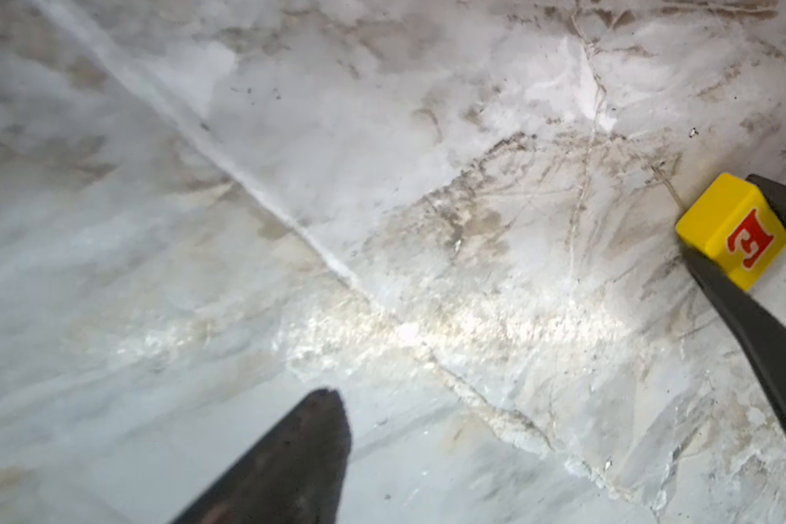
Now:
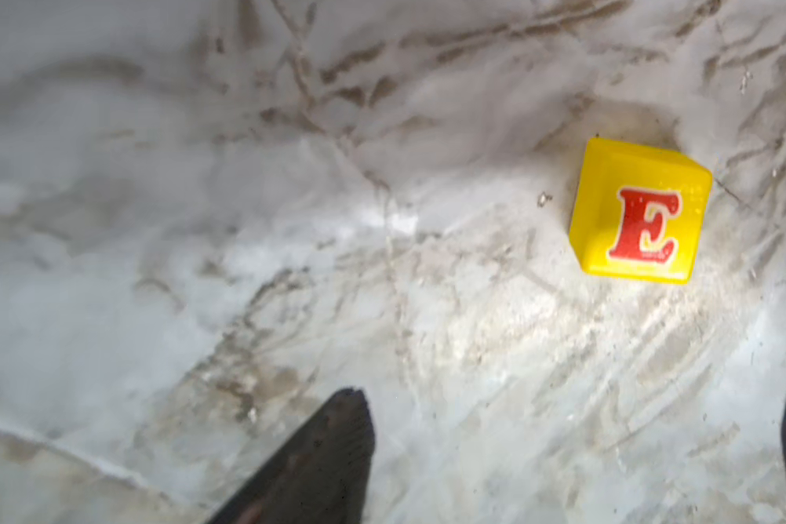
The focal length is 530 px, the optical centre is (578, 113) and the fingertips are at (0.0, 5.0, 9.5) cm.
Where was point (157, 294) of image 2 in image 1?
[427, 123]
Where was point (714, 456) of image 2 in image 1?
[738, 361]
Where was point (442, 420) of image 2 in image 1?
[583, 285]
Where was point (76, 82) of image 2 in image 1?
out of view
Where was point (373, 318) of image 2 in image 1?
[564, 189]
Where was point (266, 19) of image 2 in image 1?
out of view
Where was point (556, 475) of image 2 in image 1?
[640, 352]
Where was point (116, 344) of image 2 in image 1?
[382, 156]
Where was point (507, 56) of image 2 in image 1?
[702, 24]
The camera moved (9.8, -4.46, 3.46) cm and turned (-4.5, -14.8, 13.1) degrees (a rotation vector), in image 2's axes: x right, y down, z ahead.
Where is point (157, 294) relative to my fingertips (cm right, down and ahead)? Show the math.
In image 1: (427, 123)
Lens distortion: small
Without the rotation = (427, 123) rotated by (4.5, 14.8, -13.1) degrees = (568, 99)
Parallax in x = 568 − 157 = 411 px
Pixels from centre = 568 − 578 = -10 px
Depth = (focal length × move right − pixels from centre × move ahead) / parallax = (530 × 9.8 − (-10) × 3.46) / 411 = (5194 − (-34.6)) / 411 = 5228.6 / 411 = 12.7 cm
Right of the camera ≈ -10.1 cm
Down from the camera ≈ 4.0 cm
Offset = (right, down, depth) − fingertips = (-10.1, 4.0, 12.7) − (0.0, 5.0, 9.5) = (-10.1, -1.0, 3.2) cm
Between the fingers? no
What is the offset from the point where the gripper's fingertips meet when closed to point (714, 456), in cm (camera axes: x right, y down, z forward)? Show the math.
In image 1: (738, 361)
Lens distortion: small
Without the rotation = (738, 361) rotated by (4.5, 14.8, -13.1) degrees = (951, 279)
Parallax in x = 951 − 714 = 237 px
Pixels from centre = 951 − 578 = 373 px
Depth = (focal length × move right − pixels from centre × move ahead) / parallax = (530 × 9.8 − 373 × 3.46) / 237 = (5194 − 1290.58) / 237 = 3903.42 / 237 = 16.5 cm
Right of the camera ≈ 4.2 cm
Down from the camera ≈ 9.9 cm
Offset = (right, down, depth) − fingertips = (4.2, 9.9, 16.5) − (0.0, 5.0, 9.5) = (4.2, 4.9, 7.0) cm
Between the fingers? no
